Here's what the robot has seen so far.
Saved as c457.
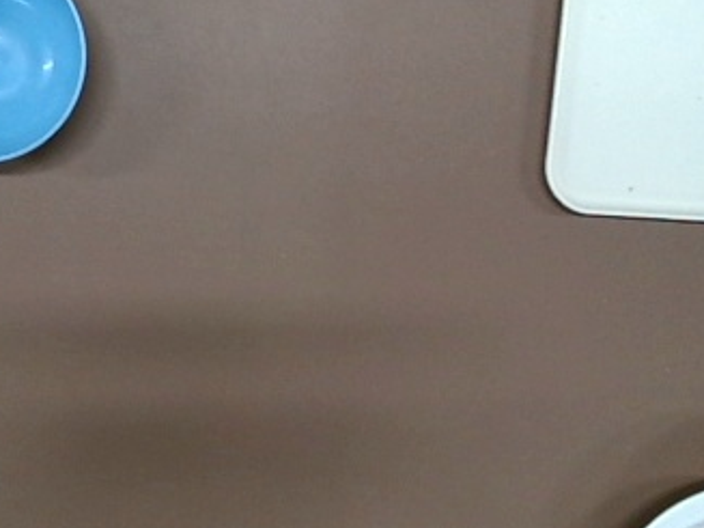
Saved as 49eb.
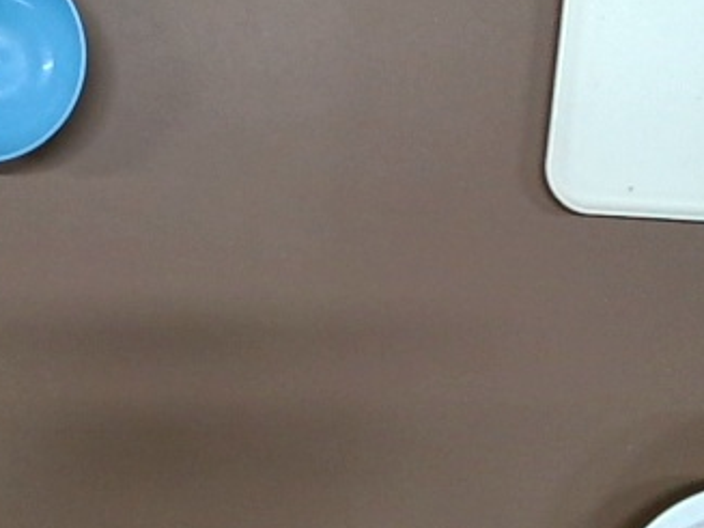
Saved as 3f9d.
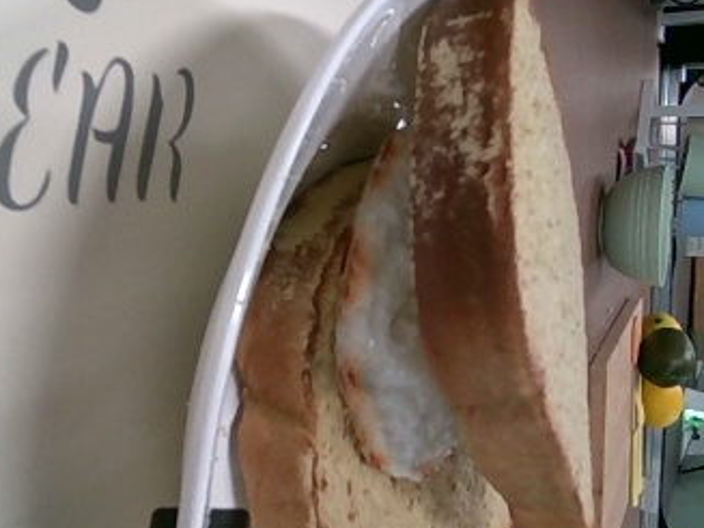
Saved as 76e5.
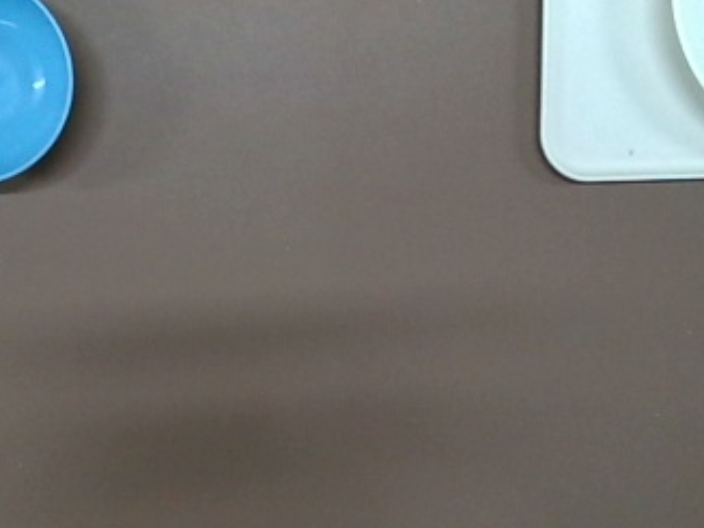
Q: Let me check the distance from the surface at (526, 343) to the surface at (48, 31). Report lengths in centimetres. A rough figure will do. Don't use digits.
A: forty centimetres
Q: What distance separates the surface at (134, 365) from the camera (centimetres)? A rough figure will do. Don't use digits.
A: fifty-nine centimetres
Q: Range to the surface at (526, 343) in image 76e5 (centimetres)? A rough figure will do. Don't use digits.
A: sixty-two centimetres
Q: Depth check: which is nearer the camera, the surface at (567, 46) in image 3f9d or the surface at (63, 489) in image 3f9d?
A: the surface at (63, 489) in image 3f9d
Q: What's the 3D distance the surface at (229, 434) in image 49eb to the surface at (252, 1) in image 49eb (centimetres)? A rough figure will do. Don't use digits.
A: thirty centimetres
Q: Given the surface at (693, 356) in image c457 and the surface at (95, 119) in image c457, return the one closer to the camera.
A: the surface at (95, 119) in image c457
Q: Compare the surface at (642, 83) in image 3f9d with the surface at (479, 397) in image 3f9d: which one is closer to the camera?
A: the surface at (479, 397) in image 3f9d
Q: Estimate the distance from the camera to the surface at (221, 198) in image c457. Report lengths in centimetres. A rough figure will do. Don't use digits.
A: fifty-seven centimetres
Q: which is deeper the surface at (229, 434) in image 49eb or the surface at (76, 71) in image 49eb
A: the surface at (229, 434) in image 49eb
